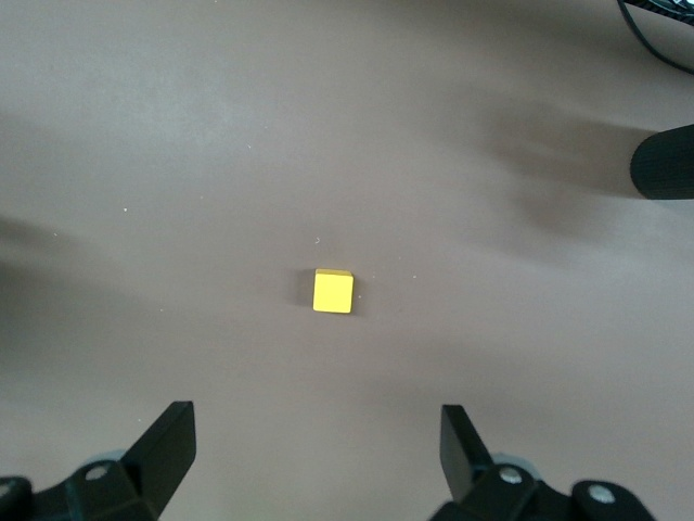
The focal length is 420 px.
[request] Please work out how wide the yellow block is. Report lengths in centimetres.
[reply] 4.8 centimeters
